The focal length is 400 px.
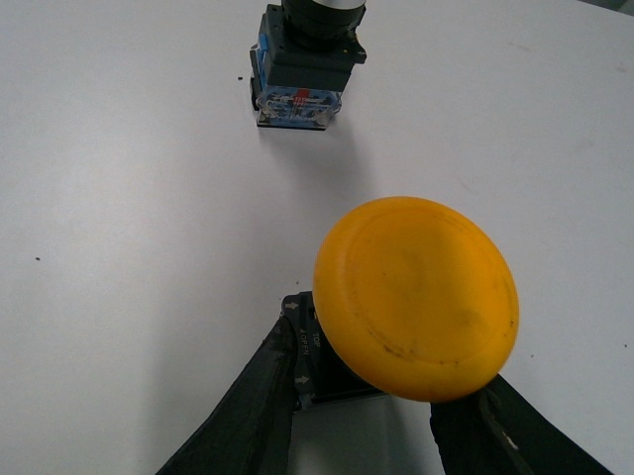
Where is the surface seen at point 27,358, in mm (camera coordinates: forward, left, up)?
(109, 81, -33)

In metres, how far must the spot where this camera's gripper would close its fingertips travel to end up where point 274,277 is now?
0.049

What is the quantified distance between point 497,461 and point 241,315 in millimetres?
89

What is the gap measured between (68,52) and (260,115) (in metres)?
0.078

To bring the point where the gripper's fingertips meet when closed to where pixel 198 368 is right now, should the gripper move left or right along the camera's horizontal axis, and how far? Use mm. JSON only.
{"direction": "left", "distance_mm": 45}

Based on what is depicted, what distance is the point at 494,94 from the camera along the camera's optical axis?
232 mm

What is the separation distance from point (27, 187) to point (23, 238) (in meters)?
0.019

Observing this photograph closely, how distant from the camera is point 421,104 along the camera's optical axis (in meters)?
0.207

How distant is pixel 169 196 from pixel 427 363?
0.371ft

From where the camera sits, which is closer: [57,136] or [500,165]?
[57,136]

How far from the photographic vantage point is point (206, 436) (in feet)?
0.203

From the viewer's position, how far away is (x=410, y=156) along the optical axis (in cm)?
18.8

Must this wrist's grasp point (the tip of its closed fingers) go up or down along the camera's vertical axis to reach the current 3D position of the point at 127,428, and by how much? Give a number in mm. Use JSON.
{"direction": "down", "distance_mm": 30}

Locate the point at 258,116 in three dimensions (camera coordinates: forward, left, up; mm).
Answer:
(165, 25, 53)

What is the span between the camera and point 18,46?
14.8 centimetres

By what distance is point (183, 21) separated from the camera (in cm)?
17.9

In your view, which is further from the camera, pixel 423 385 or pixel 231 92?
pixel 231 92

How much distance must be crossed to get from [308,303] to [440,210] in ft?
0.129

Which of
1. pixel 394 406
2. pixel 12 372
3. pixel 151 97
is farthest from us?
pixel 151 97

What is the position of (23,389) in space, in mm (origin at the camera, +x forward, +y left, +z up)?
(106, 80, -40)

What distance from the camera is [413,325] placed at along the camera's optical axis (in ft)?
0.209

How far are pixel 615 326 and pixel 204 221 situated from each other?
0.632ft

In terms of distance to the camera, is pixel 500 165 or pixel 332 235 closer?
pixel 332 235

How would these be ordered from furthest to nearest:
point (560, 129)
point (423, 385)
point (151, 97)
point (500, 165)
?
point (560, 129) > point (500, 165) > point (151, 97) > point (423, 385)

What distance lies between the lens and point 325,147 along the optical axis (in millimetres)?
174

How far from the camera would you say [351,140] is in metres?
0.181

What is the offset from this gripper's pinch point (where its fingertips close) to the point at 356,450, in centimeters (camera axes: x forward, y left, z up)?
(2.5, -0.4, -4.5)
